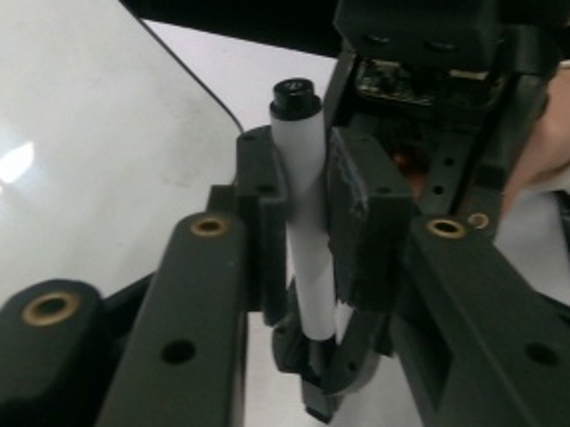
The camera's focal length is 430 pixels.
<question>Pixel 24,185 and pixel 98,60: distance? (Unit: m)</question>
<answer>0.085m.</answer>
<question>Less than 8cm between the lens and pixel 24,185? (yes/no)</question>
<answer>No.</answer>
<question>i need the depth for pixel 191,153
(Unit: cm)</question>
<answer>24.5cm.</answer>
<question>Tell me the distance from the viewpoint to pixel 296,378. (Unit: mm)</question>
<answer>215mm.</answer>
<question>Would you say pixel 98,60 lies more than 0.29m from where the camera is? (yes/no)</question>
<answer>No.</answer>
